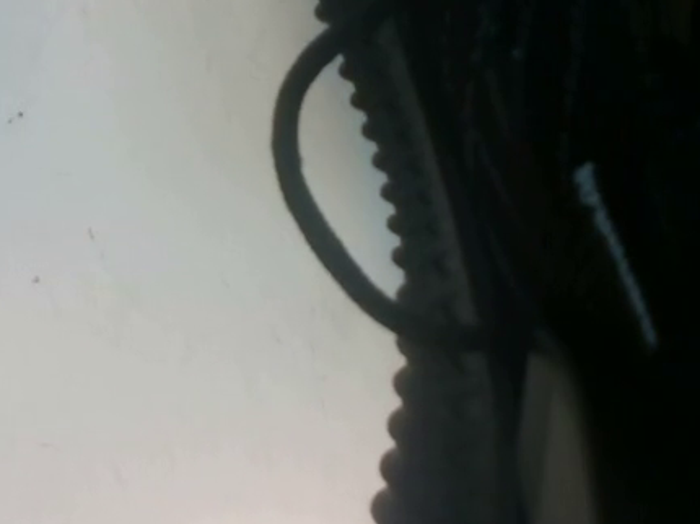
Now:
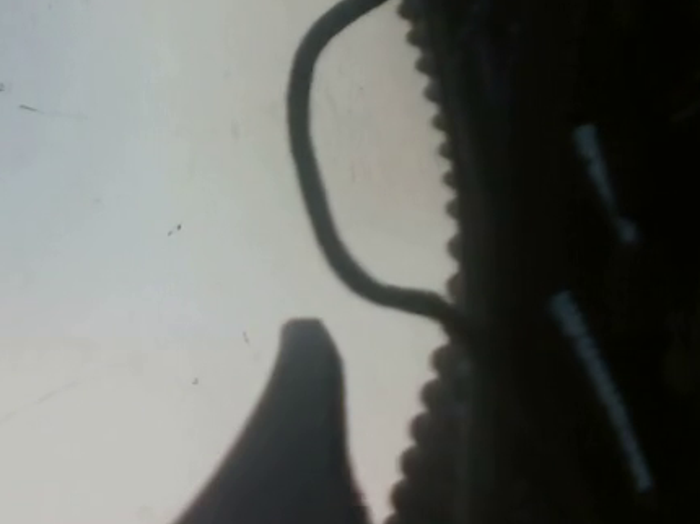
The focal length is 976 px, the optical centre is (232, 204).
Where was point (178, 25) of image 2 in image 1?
out of view
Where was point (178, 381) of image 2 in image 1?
[9, 278]
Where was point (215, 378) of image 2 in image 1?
[50, 275]
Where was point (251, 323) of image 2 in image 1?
[91, 218]
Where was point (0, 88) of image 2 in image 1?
out of view
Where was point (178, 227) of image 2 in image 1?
[12, 113]
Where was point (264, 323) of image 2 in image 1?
[105, 218]
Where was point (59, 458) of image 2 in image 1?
out of view
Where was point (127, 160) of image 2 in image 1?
out of view
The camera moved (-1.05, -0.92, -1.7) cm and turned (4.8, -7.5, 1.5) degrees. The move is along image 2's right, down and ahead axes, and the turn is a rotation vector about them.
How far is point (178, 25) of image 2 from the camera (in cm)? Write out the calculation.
In image 1: out of view, so can't triangulate
Depth: about 36.3 cm
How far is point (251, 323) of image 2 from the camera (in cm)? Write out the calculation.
In image 1: (91, 218)
Lens distortion: small
Corrected for the turn = (91, 218) rotated by (-4.8, 7.5, -1.5) degrees = (221, 302)
Shift in x = 221 - 251 = -30 px
Pixels from centre = 221 - 232 = -11 px
Depth = (focal length * move right - pixels from centre * move ahead) / shift = (976 * (-1.05) - (-11) * (-1.7)) / (-30) = (-1024.8 - 18.7) / (-30) = -1043.5 / (-30) = 34.8 cm
